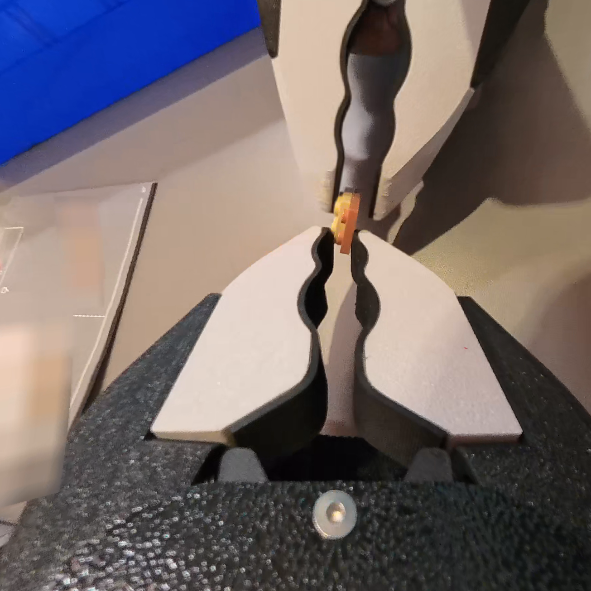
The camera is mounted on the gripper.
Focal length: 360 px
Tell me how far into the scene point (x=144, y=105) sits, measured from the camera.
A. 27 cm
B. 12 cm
A. 27 cm

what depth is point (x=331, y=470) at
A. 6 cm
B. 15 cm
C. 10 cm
B. 15 cm

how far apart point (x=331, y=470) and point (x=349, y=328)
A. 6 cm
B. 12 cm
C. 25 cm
A. 6 cm

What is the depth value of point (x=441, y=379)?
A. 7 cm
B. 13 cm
A. 7 cm

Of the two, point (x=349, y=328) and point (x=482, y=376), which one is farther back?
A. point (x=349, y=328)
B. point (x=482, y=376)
A. point (x=349, y=328)

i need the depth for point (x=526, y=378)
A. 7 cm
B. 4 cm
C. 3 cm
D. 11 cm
A. 7 cm

